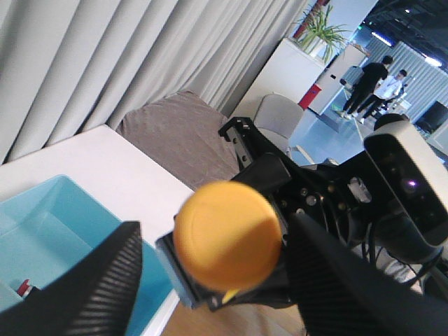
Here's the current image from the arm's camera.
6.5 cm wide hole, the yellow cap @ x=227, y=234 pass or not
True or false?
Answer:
true
